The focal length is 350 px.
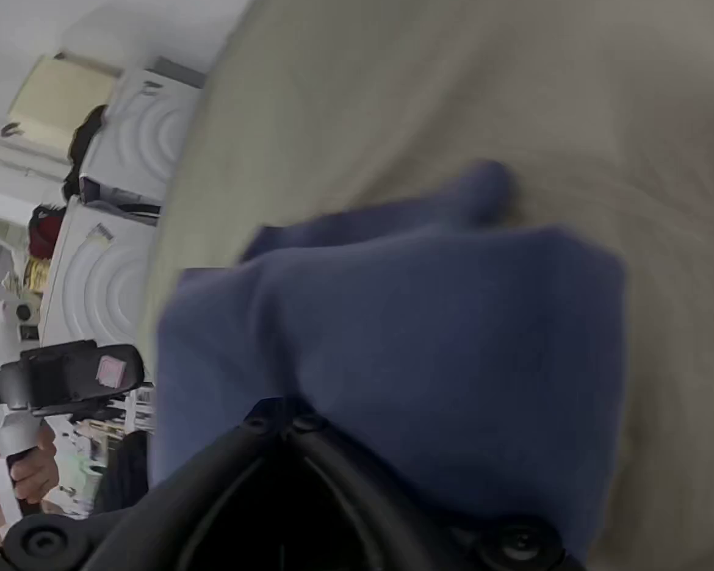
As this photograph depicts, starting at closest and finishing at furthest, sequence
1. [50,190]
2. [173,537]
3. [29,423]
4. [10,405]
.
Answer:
[173,537], [10,405], [29,423], [50,190]

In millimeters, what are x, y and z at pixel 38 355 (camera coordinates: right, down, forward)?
(-228, 59, 177)

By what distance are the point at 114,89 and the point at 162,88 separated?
0.211 m

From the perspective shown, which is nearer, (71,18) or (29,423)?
(29,423)

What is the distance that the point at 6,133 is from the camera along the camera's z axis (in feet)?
3.007

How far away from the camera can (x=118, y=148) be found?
3.263ft

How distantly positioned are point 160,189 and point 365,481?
1324 mm

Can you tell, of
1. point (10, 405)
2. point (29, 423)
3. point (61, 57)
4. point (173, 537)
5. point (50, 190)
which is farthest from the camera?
point (50, 190)

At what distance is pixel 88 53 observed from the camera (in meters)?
1.010

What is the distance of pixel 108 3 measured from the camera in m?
0.780

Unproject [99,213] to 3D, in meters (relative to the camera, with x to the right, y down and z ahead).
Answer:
(-0.899, -0.247, 0.970)

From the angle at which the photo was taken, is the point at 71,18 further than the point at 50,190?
No

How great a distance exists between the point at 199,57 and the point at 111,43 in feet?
1.411

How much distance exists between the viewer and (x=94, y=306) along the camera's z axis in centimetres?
99.1

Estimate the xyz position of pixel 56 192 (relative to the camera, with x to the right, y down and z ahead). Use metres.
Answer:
(-1.735, -0.527, 1.441)

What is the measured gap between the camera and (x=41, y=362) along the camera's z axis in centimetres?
17.5

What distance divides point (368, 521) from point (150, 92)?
154.6 cm

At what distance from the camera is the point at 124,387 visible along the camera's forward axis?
19.6cm

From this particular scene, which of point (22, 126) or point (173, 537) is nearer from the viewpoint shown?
point (173, 537)

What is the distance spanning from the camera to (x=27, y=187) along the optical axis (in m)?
1.320

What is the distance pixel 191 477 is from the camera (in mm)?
64

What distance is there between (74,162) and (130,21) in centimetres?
64.4

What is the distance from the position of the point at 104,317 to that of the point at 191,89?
3.341 feet
